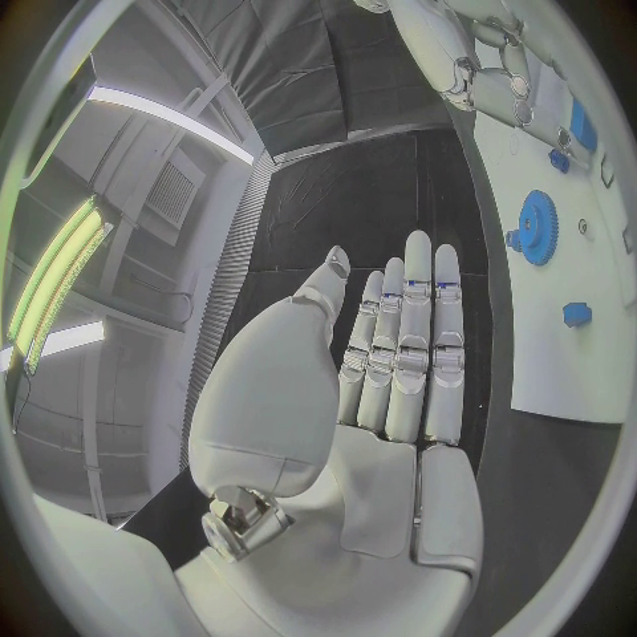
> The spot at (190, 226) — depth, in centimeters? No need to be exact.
Roughly 158 cm from the viewpoint.
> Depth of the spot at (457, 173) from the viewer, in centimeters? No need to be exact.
Maybe 63 cm.
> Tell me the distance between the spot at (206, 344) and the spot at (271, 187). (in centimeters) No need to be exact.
Just about 110 cm.
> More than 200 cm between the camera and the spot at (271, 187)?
Nope.
